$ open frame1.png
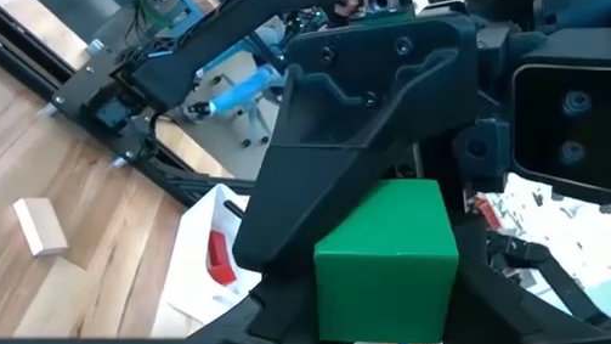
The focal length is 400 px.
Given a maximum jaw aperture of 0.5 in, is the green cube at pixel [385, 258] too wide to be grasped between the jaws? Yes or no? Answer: Yes.
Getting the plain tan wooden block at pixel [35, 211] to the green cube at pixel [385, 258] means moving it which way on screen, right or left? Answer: Right.
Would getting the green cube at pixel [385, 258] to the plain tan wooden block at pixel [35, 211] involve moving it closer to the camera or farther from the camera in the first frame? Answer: Farther.
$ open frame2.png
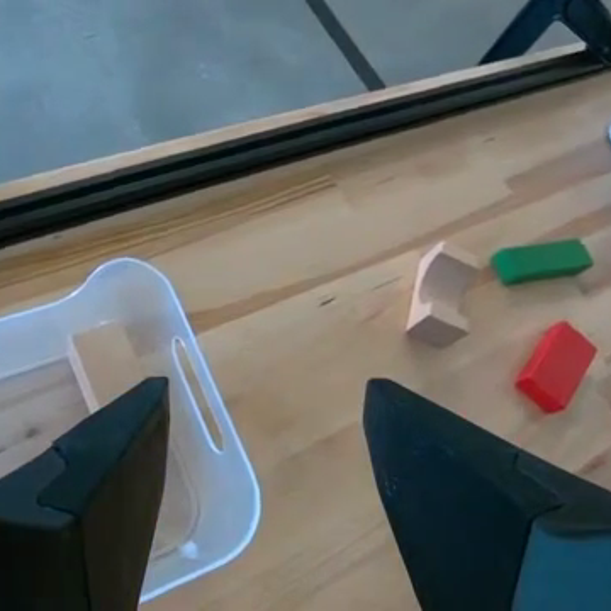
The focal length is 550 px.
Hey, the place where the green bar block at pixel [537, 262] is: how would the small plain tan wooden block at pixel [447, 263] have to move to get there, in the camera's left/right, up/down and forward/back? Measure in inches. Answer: Right by 3.2 in, then up by 0.2 in, then forward by 1.3 in.
